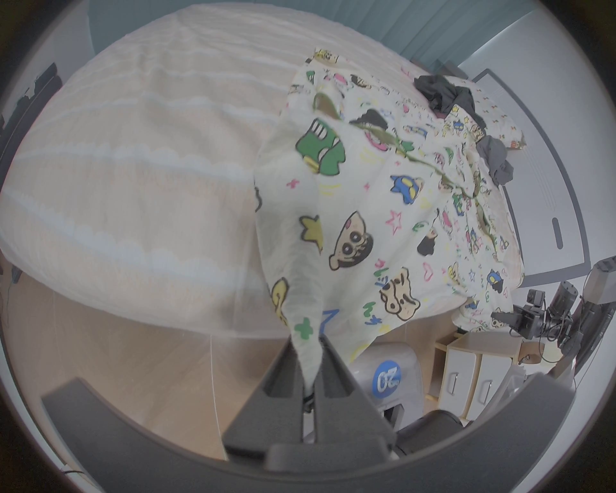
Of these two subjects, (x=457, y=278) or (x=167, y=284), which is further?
(x=457, y=278)

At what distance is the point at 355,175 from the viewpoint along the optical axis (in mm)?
128

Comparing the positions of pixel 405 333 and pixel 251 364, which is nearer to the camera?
pixel 251 364

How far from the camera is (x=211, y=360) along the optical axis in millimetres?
414

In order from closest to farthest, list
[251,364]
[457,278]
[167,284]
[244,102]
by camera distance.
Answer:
[167,284]
[244,102]
[457,278]
[251,364]

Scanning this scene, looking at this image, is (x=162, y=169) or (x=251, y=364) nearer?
(x=162, y=169)

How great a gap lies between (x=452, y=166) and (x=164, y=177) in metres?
0.456

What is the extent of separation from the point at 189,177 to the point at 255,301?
0.106 metres

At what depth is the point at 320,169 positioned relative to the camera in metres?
0.114

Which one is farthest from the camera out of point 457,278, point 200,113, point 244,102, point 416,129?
point 416,129

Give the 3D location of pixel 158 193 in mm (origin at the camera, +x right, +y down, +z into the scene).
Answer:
(-110, -40, 95)

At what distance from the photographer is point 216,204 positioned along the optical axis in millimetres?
109

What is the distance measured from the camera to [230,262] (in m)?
0.108

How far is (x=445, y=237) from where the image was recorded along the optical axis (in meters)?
0.175

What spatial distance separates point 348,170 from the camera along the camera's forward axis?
0.125 metres

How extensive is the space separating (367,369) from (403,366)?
0.138 meters

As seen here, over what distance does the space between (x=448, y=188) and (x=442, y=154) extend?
4.71 inches

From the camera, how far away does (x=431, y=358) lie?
0.700 m

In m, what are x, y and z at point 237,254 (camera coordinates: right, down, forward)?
(-0.048, 0.006, 0.109)

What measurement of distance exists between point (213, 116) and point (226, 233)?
120 millimetres

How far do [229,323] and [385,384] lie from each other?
0.406 meters

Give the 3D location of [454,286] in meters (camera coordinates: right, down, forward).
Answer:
(0.195, 0.053, 0.170)

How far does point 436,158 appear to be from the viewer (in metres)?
0.220
